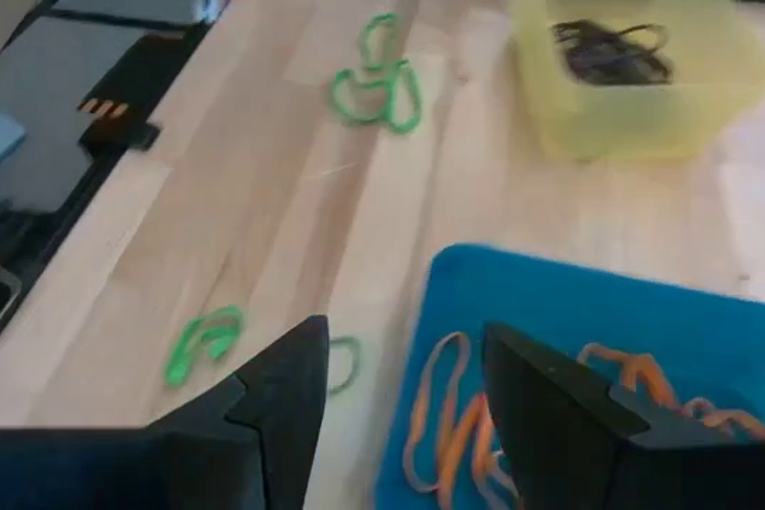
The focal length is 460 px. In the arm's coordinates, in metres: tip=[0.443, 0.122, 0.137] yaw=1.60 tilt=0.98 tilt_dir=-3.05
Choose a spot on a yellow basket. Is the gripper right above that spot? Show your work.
Yellow basket: pixel (649, 121)
Spot straight below the gripper: (413, 459)
Error right in the picture: about 0.156 m
Error up in the picture: about 0.185 m
Picture right, in the arm's axes = (cos(yaw), sin(yaw)) = (cos(1.60), sin(1.60)) = (-0.029, 1.000)
Picture up, in the arm's axes = (-sin(yaw), cos(yaw)) = (-1.000, -0.029)
Move = error right * picture right + error up * picture up = 0.156 * (-0.029, 1.000) + 0.185 * (-1.000, -0.029) = (-0.190, 0.151) m
New position = tip + move = (0.443, 0.122) + (-0.190, 0.151) = (0.253, 0.273) m
Length of the move = sqrt((-0.190)^2 + 0.151^2) = 0.243 m
Lined up (within 0.02 m)? 0.243 >= 0.02, so no
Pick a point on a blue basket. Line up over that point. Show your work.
Blue basket: pixel (734, 346)
Spot straight below the gripper: (413, 459)
Error right in the picture: about 0.147 m
Error up in the picture: about 0.039 m
Picture right, in the arm's axes = (cos(yaw), sin(yaw)) = (cos(1.60), sin(1.60)) = (-0.029, 1.000)
Picture up, in the arm's axes = (-sin(yaw), cos(yaw)) = (-1.000, -0.029)
Move = error right * picture right + error up * picture up = 0.147 * (-0.029, 1.000) + 0.039 * (-1.000, -0.029) = (-0.043, 0.146) m
New position = tip + move = (0.443, 0.122) + (-0.043, 0.146) = (0.400, 0.268) m
Length of the move = sqrt((-0.043)^2 + 0.146^2) = 0.152 m
Lined up to begin with (within 0.02 m)? 0.152 >= 0.02, so no
